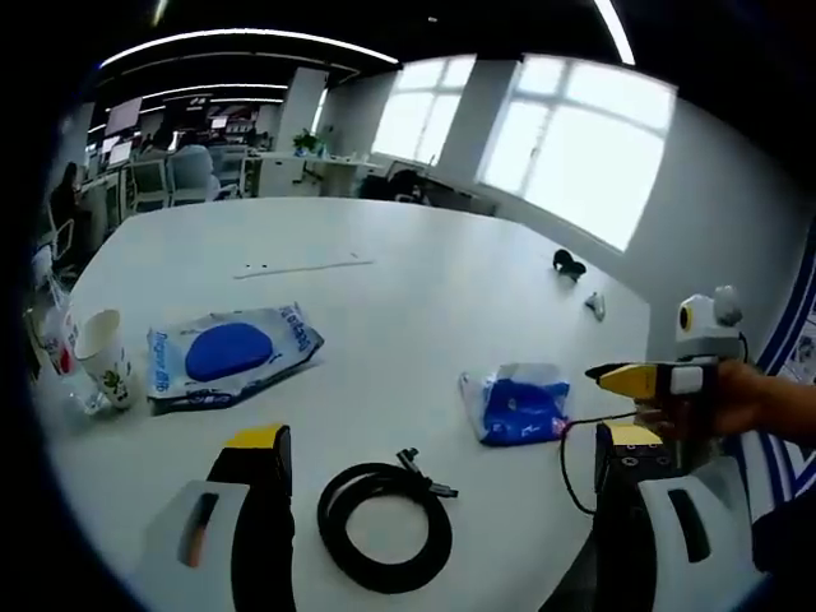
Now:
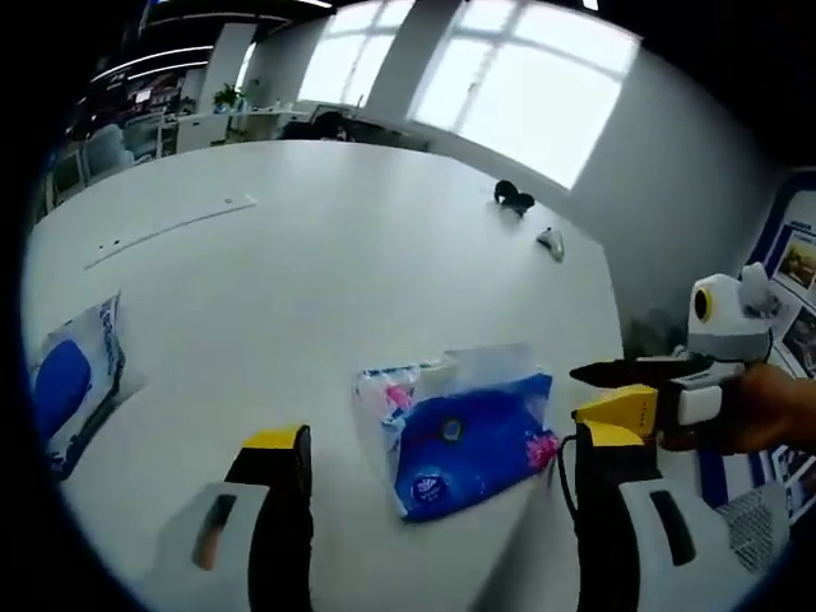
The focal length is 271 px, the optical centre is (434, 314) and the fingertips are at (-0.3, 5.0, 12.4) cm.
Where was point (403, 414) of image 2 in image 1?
[491, 383]
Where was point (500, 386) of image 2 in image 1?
[539, 385]
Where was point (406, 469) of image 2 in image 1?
[488, 415]
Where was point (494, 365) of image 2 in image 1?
[535, 374]
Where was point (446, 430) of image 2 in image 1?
[509, 402]
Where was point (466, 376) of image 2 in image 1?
[520, 375]
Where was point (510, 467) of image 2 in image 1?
[542, 429]
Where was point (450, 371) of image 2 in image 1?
[514, 369]
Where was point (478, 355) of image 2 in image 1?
[527, 366]
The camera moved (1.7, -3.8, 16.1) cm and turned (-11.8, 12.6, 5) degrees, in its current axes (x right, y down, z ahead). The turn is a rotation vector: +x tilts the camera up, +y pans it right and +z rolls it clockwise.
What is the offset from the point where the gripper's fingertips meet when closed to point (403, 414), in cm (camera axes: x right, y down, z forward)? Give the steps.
Match in image 1: (491, 383)
Lens distortion: small
With the camera's turn undone = (491, 383) rotated by (11.8, -12.6, -5) degrees = (433, 322)
Shift in y = 322 - 414 = -92 px
Pixels from centre = 322 - 314 = 8 px
Depth = (focal length * move down - pixels from centre * move ahead) / shift = (271 * (-3.8) - 8 * 16.1) / (-92) = (-1029.8 - 128.8) / (-92) = -1158.6 / (-92) = 12.6 cm
Right of the camera ~ -1.5 cm
Down from the camera ~ 4.9 cm
Offset = (right, down, depth) - fingertips = (-1.5, 4.9, 12.6) - (-0.3, 5.0, 12.4) = (-1.2, -0.1, 0.2) cm
Between the fingers? yes
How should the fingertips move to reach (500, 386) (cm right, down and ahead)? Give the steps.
Match in image 1: (539, 385)
Lens distortion: small
With the camera's turn undone = (539, 385) rotated by (11.8, -12.6, -5) degrees = (476, 319)
Shift in y = 319 - 386 = -67 px
Pixels from centre = 319 - 314 = 5 px
Depth = (focal length * move down - pixels from centre * move ahead) / shift = (271 * (-3.8) - 5 * 16.1) / (-67) = (-1029.8 - 80.5) / (-67) = -1110.3 / (-67) = 16.6 cm
Right of the camera ~ 4.2 cm
Down from the camera ~ 4.6 cm
Offset = (right, down, depth) - fingertips = (4.2, 4.6, 16.6) - (-0.3, 5.0, 12.4) = (4.5, -0.4, 4.2) cm
Between the fingers? no
